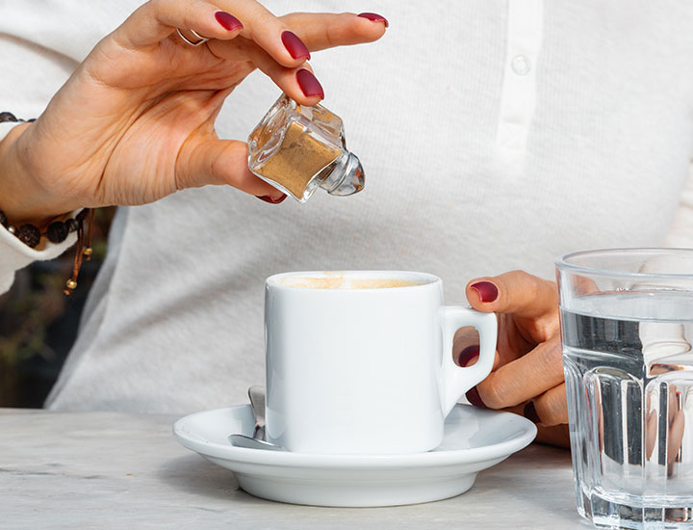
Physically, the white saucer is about 129 mm in length.
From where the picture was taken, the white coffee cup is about 518 mm away.
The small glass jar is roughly 38 mm across.
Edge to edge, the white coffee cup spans 87 mm.
